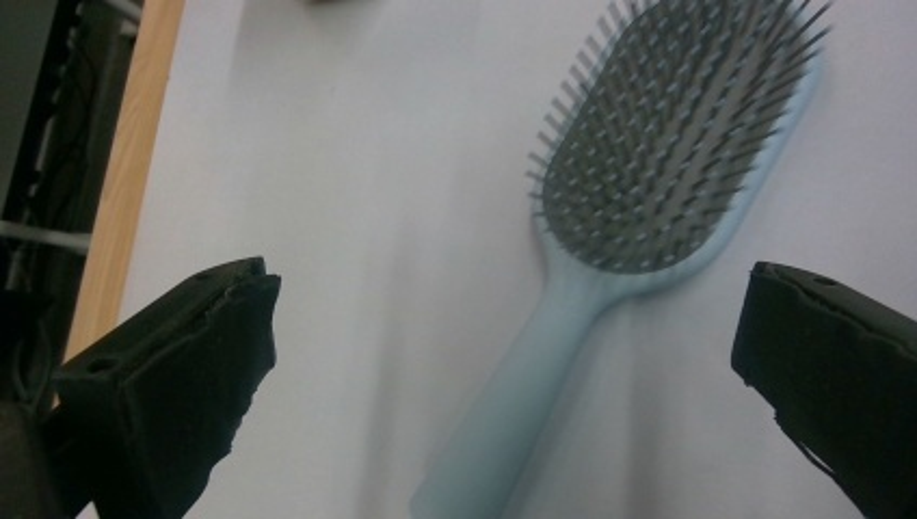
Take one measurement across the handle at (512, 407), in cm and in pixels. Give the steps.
Actual size ≈ 2.5 cm
Edge pixels: (485, 390), (544, 427)
Size in the image = √((544 - 485)² + (427 - 390)²) = 70 px
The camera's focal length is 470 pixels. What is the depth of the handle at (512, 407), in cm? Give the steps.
Distance from the camera = focal length × actual size / size in the image = 470 × 2.5 / 70 = 16.8 cm
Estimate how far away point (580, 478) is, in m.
0.173
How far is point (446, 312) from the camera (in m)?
0.209
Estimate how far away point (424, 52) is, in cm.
23.9
